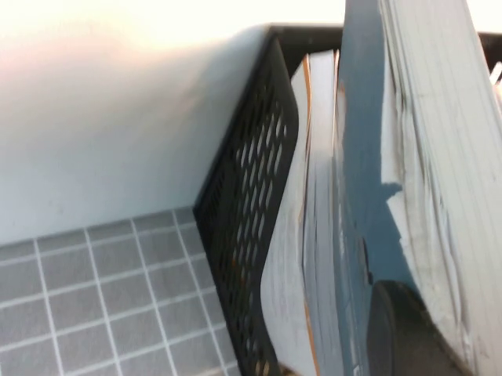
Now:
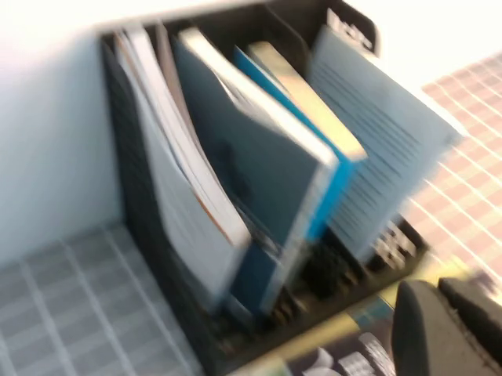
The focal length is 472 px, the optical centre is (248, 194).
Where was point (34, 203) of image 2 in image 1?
[121, 184]
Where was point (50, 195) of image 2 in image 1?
[138, 180]
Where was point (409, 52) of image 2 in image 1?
out of view
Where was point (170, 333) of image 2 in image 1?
[225, 361]
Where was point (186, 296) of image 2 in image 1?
[265, 347]
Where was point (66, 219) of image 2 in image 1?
[141, 203]
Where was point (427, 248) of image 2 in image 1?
out of view
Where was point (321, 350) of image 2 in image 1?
out of view
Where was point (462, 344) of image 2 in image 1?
on the gripper
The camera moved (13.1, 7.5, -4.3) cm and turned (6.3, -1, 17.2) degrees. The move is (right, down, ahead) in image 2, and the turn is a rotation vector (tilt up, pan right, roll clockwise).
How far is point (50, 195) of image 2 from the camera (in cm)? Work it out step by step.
In image 1: (138, 180)
Lens distortion: small
Without the rotation = (138, 180) rotated by (-6.3, 1, -17.2) degrees = (154, 263)
Shift in x = 154 - 50 = 104 px
Pixels from centre = 154 - 248 = -94 px
Depth = (focal length * move right - pixels from centre * move ahead) / shift = (472 * 13.1 - (-94) * (-4.3)) / 104 = (6183.2 - 404.2) / 104 = 5779 / 104 = 55.6 cm
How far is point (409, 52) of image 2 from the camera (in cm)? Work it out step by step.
In image 1: out of view, so can't triangulate
Estimated depth: about 76.6 cm
